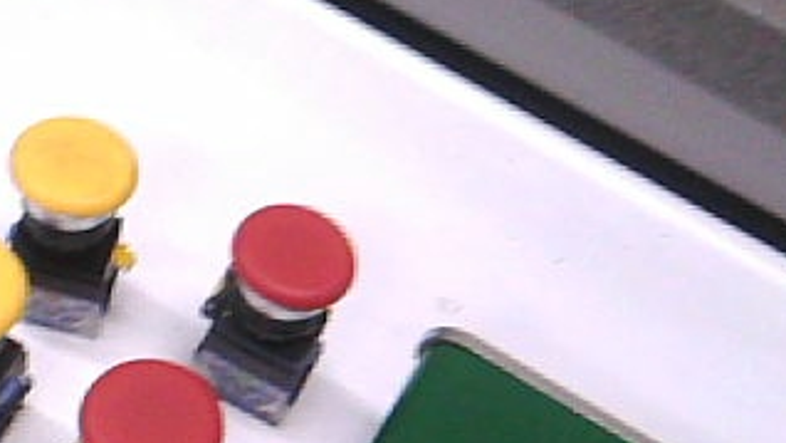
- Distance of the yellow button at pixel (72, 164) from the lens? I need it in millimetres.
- The yellow button at pixel (72, 164) lies at roughly 355 mm from the camera.
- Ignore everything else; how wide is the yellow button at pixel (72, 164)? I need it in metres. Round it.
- From the image, the width of the yellow button at pixel (72, 164) is estimated at 0.04 m.
